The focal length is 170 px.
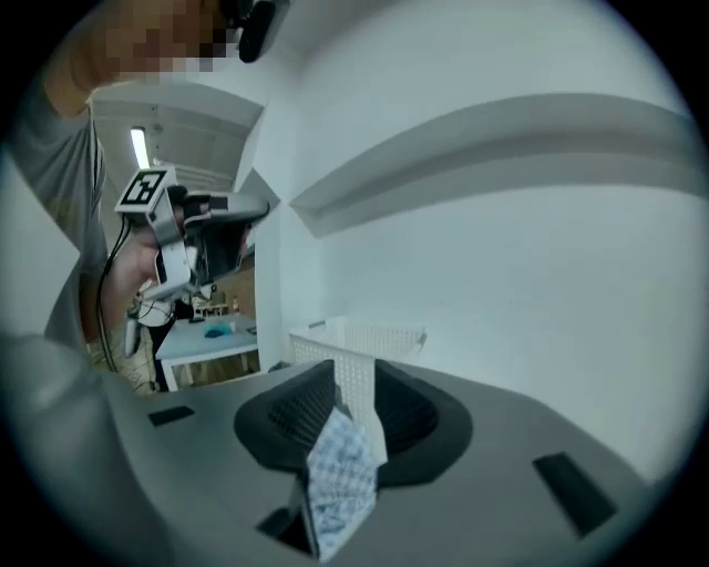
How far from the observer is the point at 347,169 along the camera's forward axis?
49.5 cm

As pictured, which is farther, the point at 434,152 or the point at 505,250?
the point at 434,152

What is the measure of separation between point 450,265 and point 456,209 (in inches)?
6.13

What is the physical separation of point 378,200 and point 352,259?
0.787 feet

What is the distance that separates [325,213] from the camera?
76.1cm

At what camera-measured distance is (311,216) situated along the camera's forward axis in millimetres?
790

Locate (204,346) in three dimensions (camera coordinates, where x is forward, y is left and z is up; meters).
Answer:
(0.779, 0.910, -0.389)

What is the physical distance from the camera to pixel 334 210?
2.363 feet

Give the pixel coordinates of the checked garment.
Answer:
[339, 488]

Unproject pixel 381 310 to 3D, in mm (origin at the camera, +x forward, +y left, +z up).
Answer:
(566, -93, -98)

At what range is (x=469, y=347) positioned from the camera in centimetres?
38.3

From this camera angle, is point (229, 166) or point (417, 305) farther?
point (229, 166)

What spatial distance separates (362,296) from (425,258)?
26.5 centimetres

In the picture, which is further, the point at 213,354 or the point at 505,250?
the point at 213,354

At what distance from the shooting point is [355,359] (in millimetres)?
306

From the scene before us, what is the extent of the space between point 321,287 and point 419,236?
1.610ft

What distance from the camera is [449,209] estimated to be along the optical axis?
0.413 m

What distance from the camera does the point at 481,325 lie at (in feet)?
1.198
